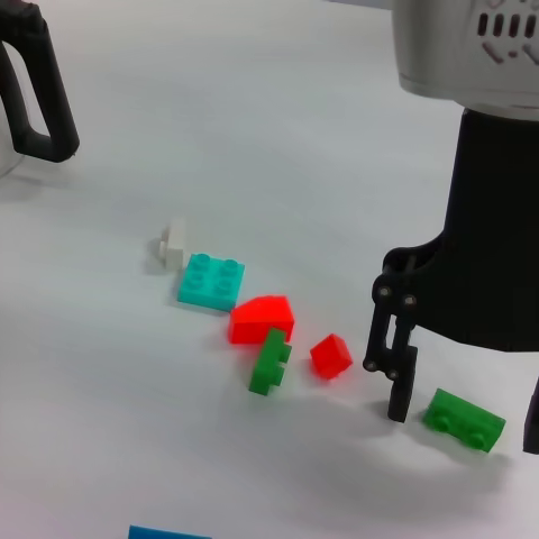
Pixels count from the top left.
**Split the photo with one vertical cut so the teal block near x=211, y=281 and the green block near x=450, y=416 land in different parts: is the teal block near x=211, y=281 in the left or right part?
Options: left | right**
left

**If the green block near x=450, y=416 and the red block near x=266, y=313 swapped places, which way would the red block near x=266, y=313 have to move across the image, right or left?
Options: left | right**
right

